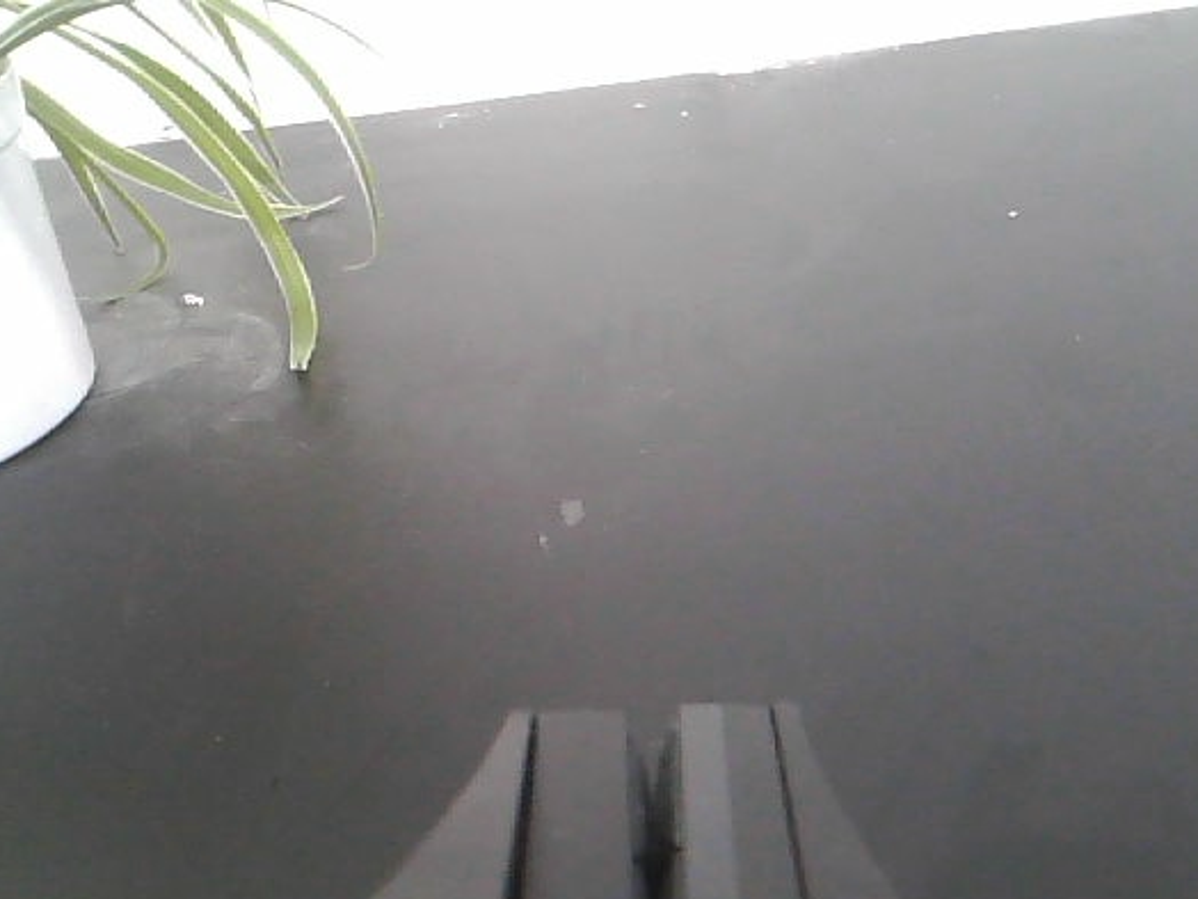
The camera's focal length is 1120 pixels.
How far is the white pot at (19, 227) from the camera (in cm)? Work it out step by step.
Actual span: about 13.9 cm
Edge pixels: (19, 85), (19, 449)
Span in the image = 449 - 85 = 364 px
Distance from the camera = focal length * actual span / span in the image = 1120 * 13.9 / 364 = 42.8 cm
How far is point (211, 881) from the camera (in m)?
0.273
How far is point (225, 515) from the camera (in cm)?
40.3
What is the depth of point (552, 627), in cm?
33.2
